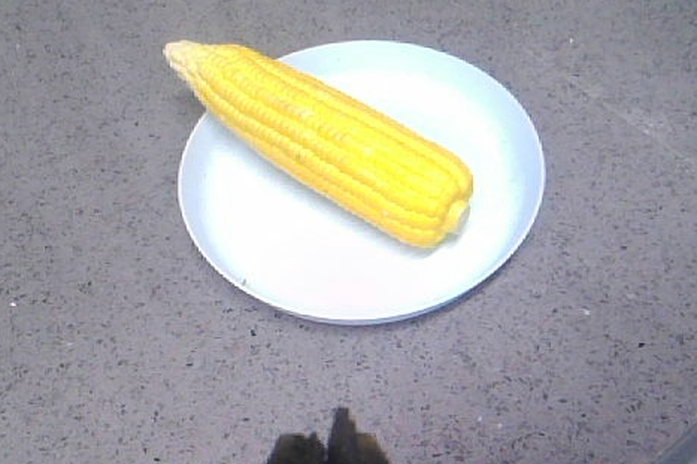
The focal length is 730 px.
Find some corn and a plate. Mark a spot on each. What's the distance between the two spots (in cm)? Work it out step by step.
Corn: pixel (376, 167), depth ≈ 33.1 cm
Plate: pixel (290, 248), depth ≈ 36.5 cm
Offset across the image ≈ 5.3 cm
Depth offset = 36.5 - 33.1 = 3.4 cm
Distance = √(offset across the image² + depth offset²) = √(5.3² + 3.4²) = 6.3 cm
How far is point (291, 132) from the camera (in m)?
0.347
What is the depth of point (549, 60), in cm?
42.6
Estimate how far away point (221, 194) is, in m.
0.383
